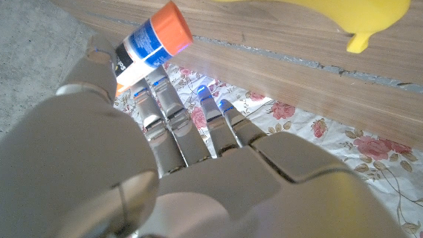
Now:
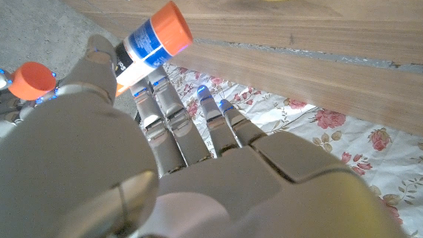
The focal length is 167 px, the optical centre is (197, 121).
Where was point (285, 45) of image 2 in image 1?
[239, 42]
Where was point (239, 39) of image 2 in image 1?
[200, 33]
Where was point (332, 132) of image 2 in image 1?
[284, 122]
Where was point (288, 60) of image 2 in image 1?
[243, 56]
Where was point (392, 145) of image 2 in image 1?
[327, 133]
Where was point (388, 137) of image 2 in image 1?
[325, 126]
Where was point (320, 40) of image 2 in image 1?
[266, 40]
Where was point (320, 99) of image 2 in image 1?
[275, 93]
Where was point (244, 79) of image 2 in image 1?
[210, 72]
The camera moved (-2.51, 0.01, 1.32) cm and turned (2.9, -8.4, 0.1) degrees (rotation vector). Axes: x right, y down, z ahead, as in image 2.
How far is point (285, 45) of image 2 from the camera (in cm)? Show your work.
Match in image 1: (239, 42)
Lens distortion: small, but non-square pixels can throw off triangulation
Estimated depth ≈ 25.0 cm
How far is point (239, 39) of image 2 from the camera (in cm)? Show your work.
Match in image 1: (200, 33)
Lens distortion: small, but non-square pixels can throw off triangulation
Estimated depth ≈ 29.4 cm
